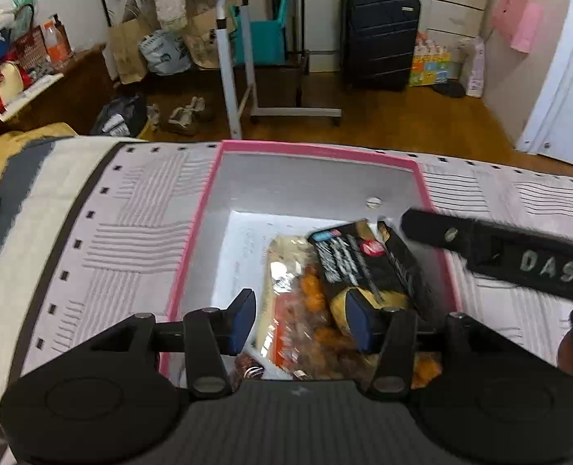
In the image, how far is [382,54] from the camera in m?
1.20

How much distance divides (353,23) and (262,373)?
1370mm

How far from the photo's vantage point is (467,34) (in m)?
1.24

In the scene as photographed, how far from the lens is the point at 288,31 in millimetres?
1267

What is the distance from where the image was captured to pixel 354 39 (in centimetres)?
114.9

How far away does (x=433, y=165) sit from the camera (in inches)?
17.26

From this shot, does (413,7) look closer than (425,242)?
No

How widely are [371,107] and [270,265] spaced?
1252mm

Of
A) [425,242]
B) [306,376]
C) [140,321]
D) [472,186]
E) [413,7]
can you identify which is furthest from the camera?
[413,7]

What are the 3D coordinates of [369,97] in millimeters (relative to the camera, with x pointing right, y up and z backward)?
(400, 654, -1355)

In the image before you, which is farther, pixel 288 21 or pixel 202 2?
pixel 288 21

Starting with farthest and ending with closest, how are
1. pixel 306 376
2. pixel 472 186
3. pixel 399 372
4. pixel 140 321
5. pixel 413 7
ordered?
1. pixel 413 7
2. pixel 472 186
3. pixel 306 376
4. pixel 140 321
5. pixel 399 372

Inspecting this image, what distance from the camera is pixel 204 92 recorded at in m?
1.36

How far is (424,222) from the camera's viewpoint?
0.442 feet

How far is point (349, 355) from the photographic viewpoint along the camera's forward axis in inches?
7.34

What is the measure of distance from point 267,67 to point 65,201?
3.513 ft

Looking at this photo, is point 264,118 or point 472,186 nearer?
point 472,186

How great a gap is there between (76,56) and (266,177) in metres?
0.92

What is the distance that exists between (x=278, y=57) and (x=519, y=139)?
3.869 feet

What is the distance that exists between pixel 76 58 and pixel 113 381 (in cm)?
108.5

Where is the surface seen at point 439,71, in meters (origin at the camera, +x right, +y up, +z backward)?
(0.842, 0.891, -1.380)

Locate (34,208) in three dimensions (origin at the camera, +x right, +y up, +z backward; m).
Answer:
(-0.462, 0.041, -0.420)

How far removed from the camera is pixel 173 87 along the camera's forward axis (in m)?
1.40
